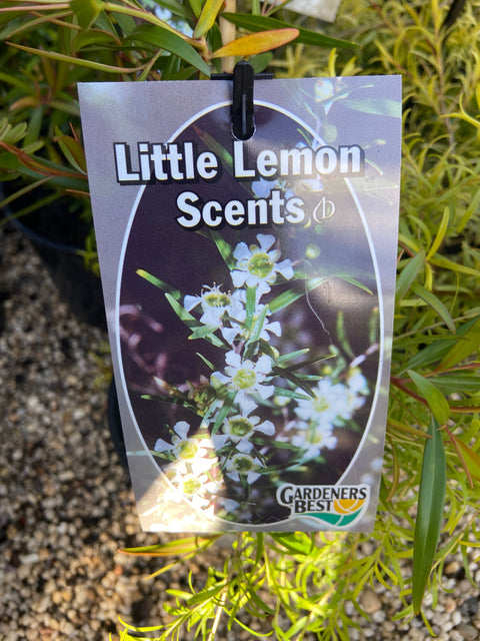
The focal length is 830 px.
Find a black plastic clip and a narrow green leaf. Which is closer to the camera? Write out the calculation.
Black plastic clip: pixel (243, 101), depth ~ 21.9 cm
Narrow green leaf: pixel (428, 512), depth ~ 24.4 cm
Compare the depths: 21.9 < 24.4
Answer: black plastic clip
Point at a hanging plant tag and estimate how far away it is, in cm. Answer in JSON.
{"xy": [247, 296], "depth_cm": 24.3}
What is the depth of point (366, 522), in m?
0.274
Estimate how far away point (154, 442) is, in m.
0.265
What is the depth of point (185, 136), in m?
0.225
